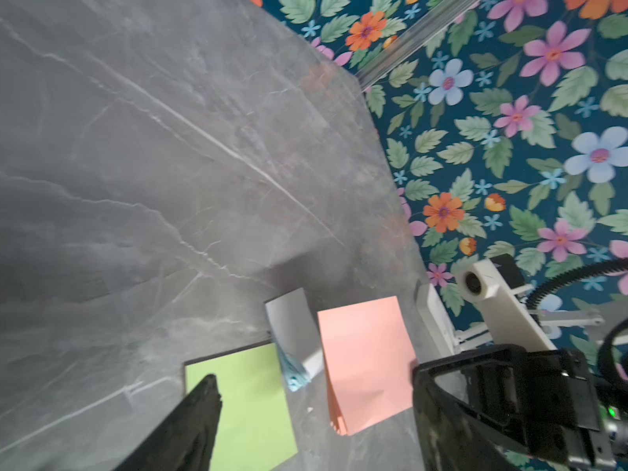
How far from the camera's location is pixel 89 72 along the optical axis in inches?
7.31

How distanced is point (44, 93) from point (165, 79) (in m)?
0.088

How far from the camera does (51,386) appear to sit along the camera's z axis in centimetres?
12.7

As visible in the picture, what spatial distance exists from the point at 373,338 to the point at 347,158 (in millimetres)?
331

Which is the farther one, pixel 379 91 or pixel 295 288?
pixel 379 91

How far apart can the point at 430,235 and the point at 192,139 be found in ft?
1.908

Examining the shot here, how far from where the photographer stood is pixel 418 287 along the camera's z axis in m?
0.524

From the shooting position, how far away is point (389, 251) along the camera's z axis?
18.56 inches

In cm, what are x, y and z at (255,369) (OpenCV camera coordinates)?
(-4.5, 9.8, 20.7)

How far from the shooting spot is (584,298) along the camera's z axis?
49.6cm

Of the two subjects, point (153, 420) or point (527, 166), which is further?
point (527, 166)

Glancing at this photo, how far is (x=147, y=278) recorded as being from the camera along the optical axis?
172 mm

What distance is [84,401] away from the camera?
13.4 cm

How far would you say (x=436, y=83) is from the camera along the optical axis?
593mm

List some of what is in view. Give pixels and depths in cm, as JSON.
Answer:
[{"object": "green square", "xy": [242, 399], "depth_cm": 19.1}]

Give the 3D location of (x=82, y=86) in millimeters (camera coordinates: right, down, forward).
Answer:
(-153, -92, 179)

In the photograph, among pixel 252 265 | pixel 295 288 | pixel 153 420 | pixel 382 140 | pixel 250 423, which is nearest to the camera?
pixel 153 420

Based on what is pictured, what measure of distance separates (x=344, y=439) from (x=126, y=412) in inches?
7.67
